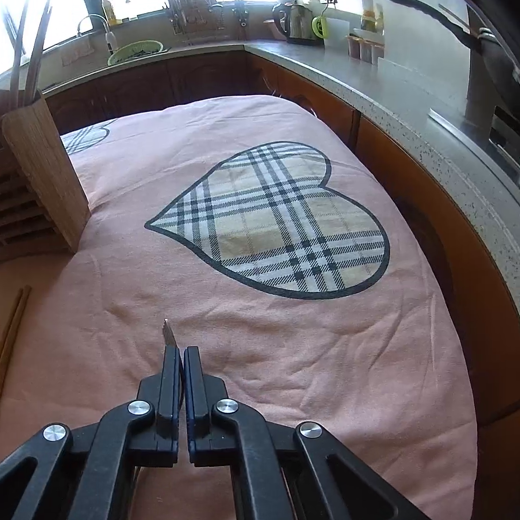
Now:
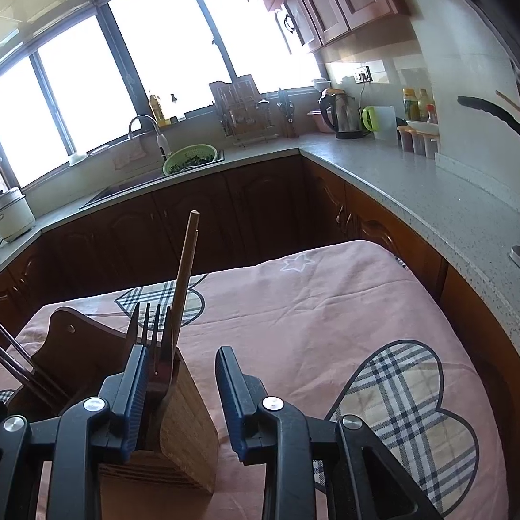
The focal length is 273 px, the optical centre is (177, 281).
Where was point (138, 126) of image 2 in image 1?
[89, 26]
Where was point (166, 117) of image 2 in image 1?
[118, 18]
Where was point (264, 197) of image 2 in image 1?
[204, 86]
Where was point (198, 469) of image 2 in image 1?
[49, 197]
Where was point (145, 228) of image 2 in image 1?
[85, 114]
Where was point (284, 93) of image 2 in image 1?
[241, 2]
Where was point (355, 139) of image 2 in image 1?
[306, 46]
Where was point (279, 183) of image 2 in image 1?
[221, 74]
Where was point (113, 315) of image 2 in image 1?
hidden
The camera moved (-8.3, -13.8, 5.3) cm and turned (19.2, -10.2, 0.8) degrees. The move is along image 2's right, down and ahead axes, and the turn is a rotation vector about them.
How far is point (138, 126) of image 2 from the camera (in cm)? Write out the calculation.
In image 1: (89, 26)
Lens distortion: too large to triangulate
Depth by eye ≈ 160.9 cm
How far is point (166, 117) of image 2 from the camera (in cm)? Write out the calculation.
In image 1: (118, 18)
Lens distortion: too large to triangulate
Depth by eye ≈ 150.0 cm
